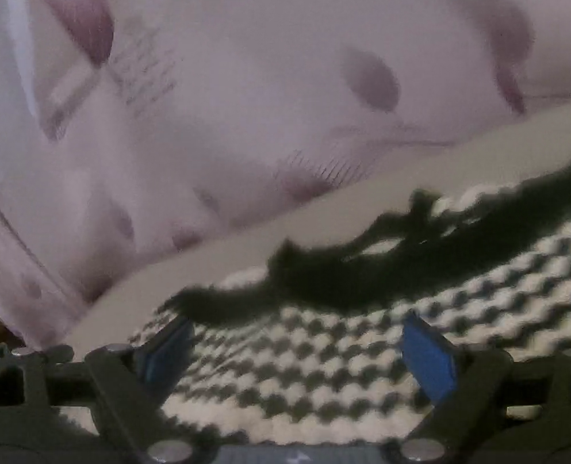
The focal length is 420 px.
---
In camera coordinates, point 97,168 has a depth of six hundred eighty-seven millimetres.
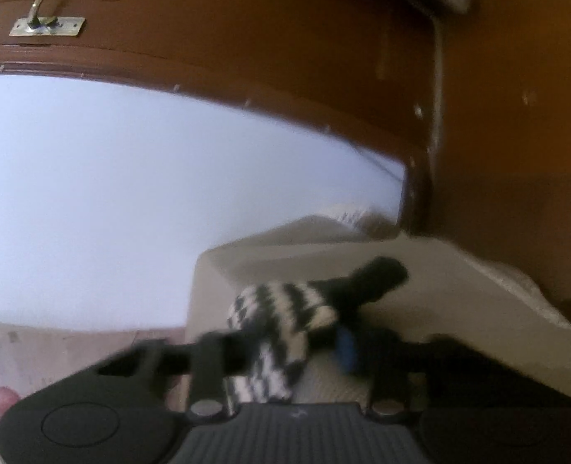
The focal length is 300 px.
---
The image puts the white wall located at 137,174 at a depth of four hundred sixty-eight millimetres.
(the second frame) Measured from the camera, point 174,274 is five hundred ten millimetres away.
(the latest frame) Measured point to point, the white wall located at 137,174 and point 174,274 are one hundred eighty-three millimetres apart.
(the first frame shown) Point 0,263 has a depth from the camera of one thousand fifteen millimetres.
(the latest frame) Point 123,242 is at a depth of four hundred seventy millimetres.
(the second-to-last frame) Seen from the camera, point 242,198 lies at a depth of five hundred seventy-one millimetres.
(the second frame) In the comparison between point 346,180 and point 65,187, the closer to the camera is point 65,187.
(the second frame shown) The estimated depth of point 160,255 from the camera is four hundred ninety-eight millimetres.
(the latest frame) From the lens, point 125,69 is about four hundred thirty-one millimetres away.
